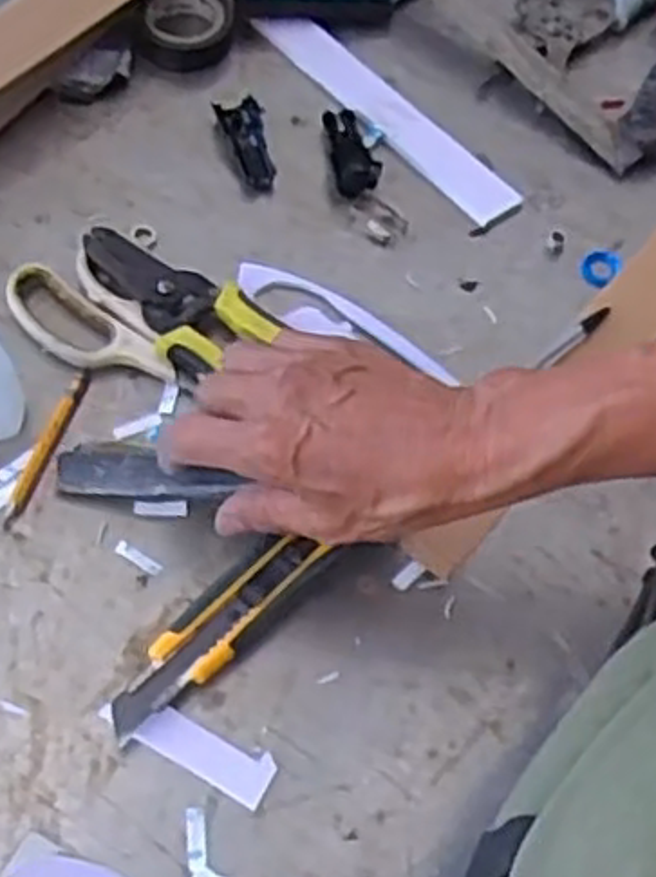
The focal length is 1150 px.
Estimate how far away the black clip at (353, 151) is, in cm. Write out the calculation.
Edges: (342, 108), (363, 198)
Actual size ≈ 5.3 cm
Size in pixels = √((363 - 342)² + (198 - 108)²) = 92 px
Distance = focal length × actual size / size in pixels = 1150 × 5.3 / 92 = 66.2 cm
